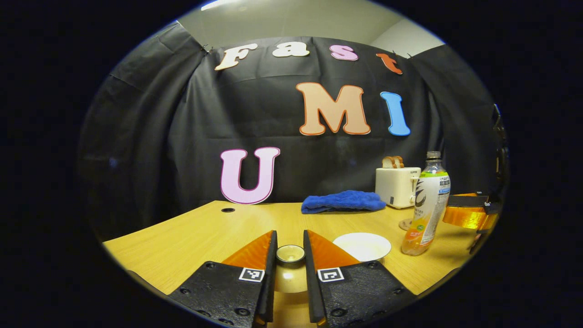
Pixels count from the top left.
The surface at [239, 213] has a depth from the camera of 474 mm.
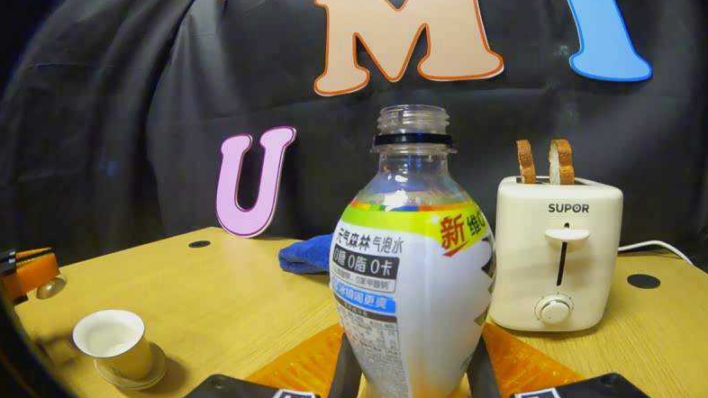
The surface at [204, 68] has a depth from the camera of 820 mm.
